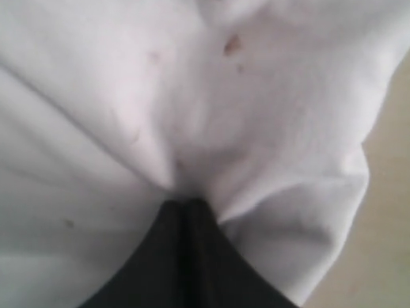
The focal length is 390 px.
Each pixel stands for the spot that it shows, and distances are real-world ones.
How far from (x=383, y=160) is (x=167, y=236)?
6.0cm

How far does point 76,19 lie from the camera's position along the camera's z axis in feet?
0.344

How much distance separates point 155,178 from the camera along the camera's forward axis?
0.117 meters

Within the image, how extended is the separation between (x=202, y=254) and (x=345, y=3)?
0.242ft

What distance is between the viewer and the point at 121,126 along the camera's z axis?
0.110m

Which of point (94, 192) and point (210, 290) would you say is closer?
point (210, 290)

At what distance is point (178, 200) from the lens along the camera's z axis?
0.390 feet

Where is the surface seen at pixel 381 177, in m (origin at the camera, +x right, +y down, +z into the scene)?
(0.047, 0.006, 0.108)

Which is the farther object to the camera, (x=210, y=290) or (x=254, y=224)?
(x=254, y=224)

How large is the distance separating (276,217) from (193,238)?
0.032 metres

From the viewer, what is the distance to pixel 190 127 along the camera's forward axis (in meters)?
0.115

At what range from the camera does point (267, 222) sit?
0.118 meters

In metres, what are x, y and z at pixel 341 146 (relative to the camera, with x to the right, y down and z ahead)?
(0.037, -0.002, 0.109)

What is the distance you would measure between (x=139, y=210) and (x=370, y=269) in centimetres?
6.9

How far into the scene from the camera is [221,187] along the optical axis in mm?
116

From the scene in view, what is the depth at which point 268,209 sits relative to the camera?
0.117 metres

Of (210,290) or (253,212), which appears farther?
(253,212)

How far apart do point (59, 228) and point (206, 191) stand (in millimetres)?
47

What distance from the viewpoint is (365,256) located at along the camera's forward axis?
116mm

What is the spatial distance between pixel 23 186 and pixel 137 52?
5.4 centimetres

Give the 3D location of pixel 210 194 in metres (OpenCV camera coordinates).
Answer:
(0.002, 0.012, 0.118)
